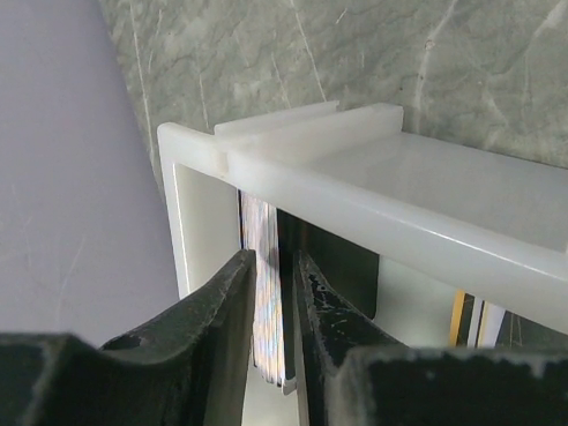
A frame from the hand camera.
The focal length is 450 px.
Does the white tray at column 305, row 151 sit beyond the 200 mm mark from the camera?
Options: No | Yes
No

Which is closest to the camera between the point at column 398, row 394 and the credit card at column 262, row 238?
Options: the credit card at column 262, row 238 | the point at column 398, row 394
the point at column 398, row 394

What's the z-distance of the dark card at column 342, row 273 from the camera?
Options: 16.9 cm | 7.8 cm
16.9 cm

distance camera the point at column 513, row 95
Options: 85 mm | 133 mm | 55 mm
133 mm

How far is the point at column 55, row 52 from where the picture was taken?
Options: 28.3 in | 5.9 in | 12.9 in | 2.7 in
12.9 in

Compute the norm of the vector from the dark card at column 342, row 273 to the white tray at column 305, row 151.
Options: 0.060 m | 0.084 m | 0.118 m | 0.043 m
0.060 m

